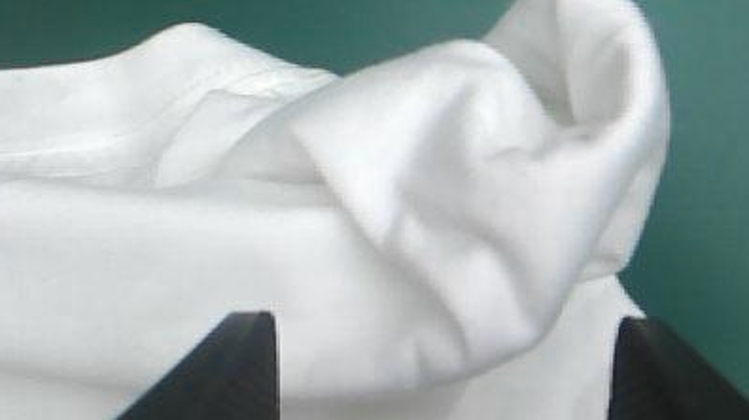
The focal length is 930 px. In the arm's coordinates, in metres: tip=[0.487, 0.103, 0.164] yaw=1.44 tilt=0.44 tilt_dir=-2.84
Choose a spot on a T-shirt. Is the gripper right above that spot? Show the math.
T-shirt: at (59, 239)
Where the gripper would land: (459, 360)
Gap right in the image ≈ -0.072 m
Gap up in the image ≈ 0.015 m
Image right, in the arm's axes = (cos(yaw), sin(yaw)) = (cos(1.44), sin(1.44)) = (0.130, 0.991)
Image up, in the arm's axes = (-sin(yaw), cos(yaw)) = (-0.991, 0.130)
Move = gap right * image right + gap up * image up = -0.072 * (0.130, 0.991) + 0.015 * (-0.991, 0.130) = (-0.024, -0.069) m
Target = tip + move = (0.487, 0.103) + (-0.024, -0.069) = (0.463, 0.034) m
Length of the move = sqrt((-0.024)^2 + (-0.069)^2) = 0.073 m
Lined up (within 0.02 m)? 0.073 >= 0.02, so no
